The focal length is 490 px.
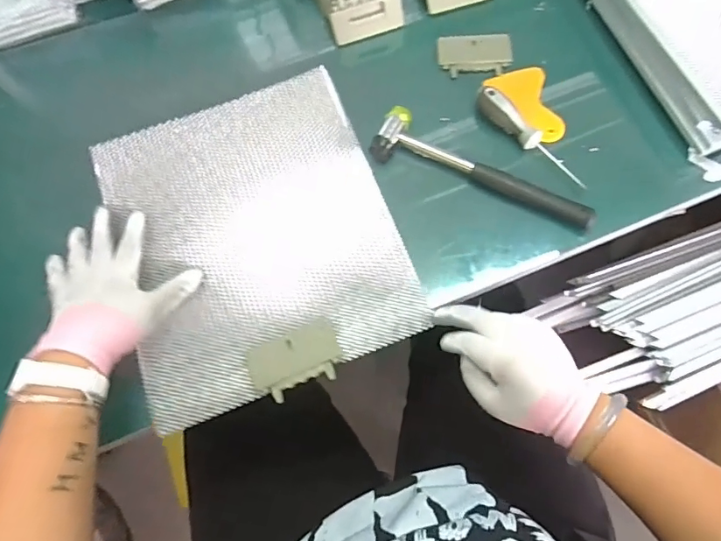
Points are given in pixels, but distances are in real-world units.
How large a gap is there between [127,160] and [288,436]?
0.42m

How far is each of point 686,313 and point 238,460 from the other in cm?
62.2

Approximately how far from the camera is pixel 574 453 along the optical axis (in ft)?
1.34

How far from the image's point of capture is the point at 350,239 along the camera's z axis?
0.51 metres

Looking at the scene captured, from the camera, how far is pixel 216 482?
67.5cm

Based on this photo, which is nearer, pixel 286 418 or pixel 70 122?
pixel 286 418

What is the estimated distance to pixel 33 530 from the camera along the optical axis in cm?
37.6

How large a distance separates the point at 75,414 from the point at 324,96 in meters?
0.39

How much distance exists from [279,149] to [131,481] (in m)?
0.93

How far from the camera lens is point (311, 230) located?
0.52 meters

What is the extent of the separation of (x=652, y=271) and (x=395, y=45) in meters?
0.45

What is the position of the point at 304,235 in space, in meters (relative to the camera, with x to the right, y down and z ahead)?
(-0.057, -0.036, 0.523)

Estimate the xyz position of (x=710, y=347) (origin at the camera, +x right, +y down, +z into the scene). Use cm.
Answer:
(43.9, 9.7, 57.1)

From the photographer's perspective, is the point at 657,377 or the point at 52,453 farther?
the point at 657,377

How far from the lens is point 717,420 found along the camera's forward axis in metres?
0.65

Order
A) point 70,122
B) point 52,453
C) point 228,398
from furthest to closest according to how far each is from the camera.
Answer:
point 70,122 → point 228,398 → point 52,453

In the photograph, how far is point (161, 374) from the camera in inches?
19.04

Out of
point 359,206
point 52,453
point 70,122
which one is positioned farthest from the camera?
point 70,122

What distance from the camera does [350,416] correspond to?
105.0 cm

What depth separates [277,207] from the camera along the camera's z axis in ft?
1.77

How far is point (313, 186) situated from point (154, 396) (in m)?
0.26

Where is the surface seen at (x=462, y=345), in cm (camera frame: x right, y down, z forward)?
(9.4, 6.8, 44.0)

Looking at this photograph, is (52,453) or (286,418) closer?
(52,453)
